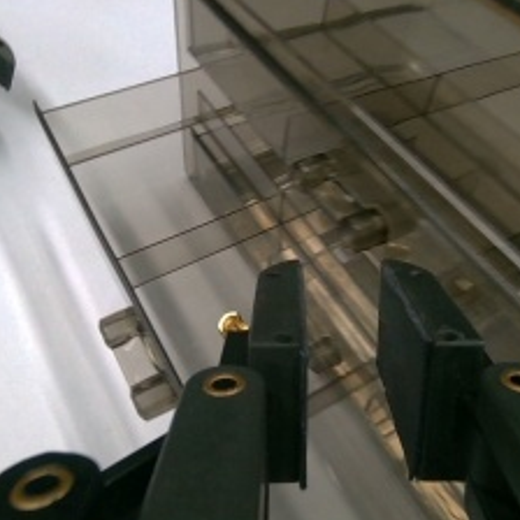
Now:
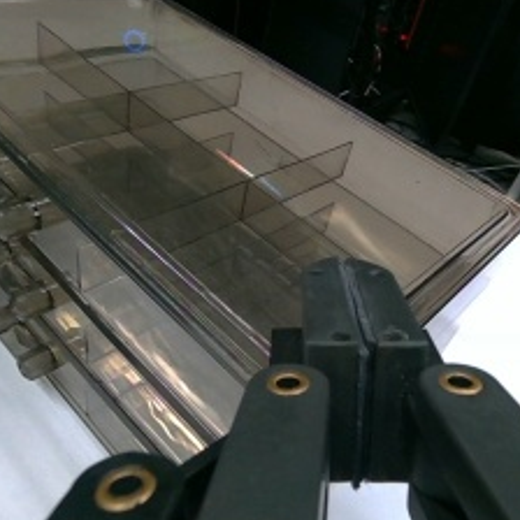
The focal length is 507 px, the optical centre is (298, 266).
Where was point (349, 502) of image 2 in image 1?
out of view
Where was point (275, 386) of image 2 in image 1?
on the gripper
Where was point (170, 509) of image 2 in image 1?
on the gripper
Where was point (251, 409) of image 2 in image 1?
on the gripper
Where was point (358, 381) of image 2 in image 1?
on the gripper
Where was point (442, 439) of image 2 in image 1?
on the gripper
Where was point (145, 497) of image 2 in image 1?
on the gripper
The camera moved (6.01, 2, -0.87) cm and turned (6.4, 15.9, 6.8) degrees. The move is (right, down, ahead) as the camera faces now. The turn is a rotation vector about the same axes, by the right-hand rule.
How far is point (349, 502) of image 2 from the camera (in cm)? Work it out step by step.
In image 1: out of view, so can't triangulate
Estimated depth: about 19.5 cm
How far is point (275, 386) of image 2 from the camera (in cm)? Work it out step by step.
In image 1: it moves with the camera, so can't triangulate
Estimated depth: about 6.8 cm
